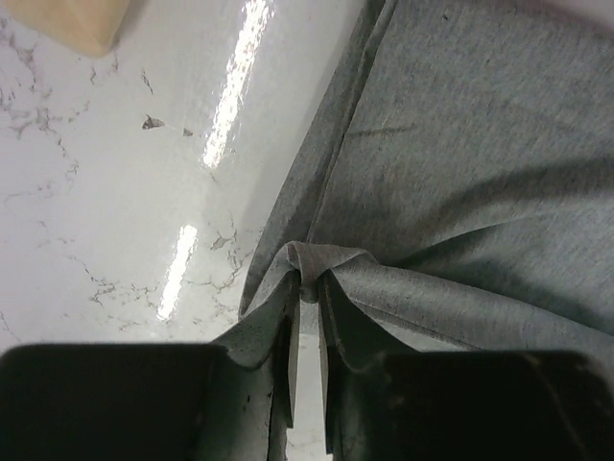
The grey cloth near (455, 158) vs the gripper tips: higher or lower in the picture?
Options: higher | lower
higher
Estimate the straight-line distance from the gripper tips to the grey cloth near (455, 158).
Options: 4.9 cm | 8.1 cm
8.1 cm
